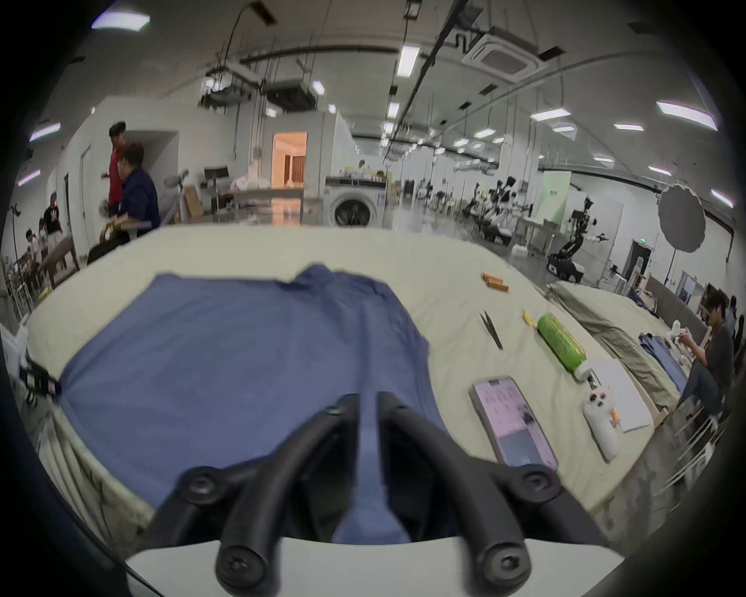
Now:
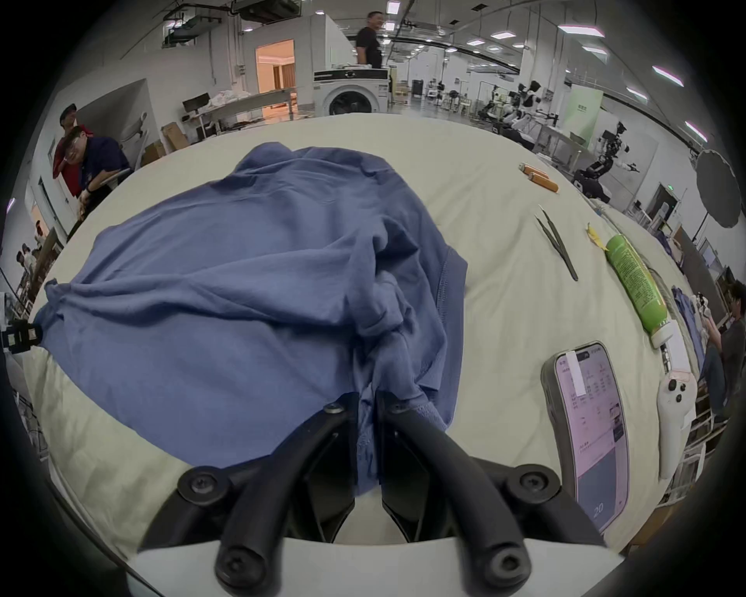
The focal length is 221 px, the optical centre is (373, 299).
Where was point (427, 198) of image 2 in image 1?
[411, 309]
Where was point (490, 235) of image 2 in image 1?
[445, 329]
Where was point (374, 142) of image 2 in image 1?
[378, 263]
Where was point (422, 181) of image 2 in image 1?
[409, 297]
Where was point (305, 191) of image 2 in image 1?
[342, 301]
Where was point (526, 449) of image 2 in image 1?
[462, 421]
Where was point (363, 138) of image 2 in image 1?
[370, 259]
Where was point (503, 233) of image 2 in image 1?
[454, 328]
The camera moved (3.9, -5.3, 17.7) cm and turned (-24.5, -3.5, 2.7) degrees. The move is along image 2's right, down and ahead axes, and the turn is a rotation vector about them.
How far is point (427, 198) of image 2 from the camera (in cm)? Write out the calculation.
Match in image 1: (411, 309)
Lens distortion: too large to triangulate
Estimated depth ≈ 23.5 cm
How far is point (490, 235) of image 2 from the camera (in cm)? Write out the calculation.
Match in image 1: (445, 329)
Lens distortion: too large to triangulate
Estimated depth ≈ 20.2 cm
